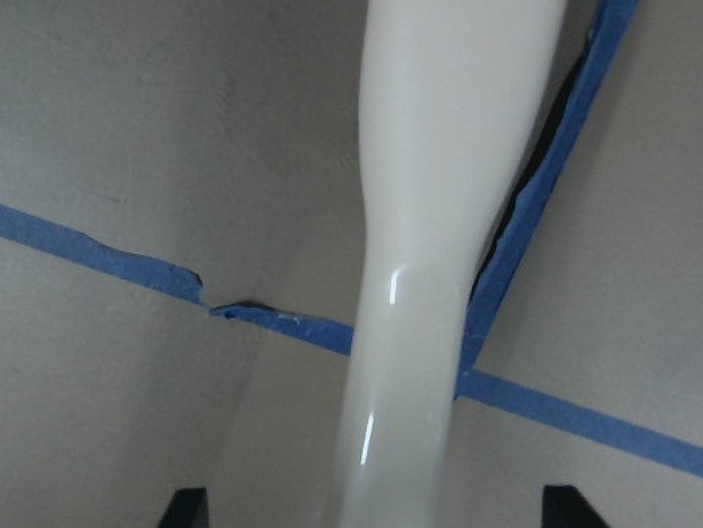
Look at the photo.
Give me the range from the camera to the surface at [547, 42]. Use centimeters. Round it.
13

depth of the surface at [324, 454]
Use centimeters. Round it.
21

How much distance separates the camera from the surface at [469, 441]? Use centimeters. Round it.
20

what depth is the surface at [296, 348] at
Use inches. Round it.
8

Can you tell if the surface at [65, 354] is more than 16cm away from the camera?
yes

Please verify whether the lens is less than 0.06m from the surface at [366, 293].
no

